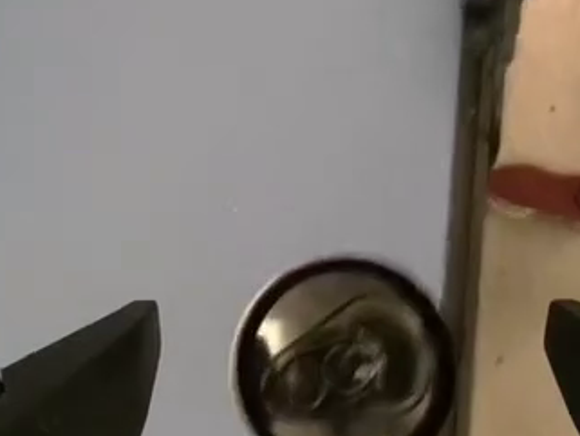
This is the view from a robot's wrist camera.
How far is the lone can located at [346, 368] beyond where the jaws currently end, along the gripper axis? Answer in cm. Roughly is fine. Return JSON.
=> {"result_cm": 3}
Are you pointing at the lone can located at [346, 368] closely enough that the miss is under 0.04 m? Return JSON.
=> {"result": true}
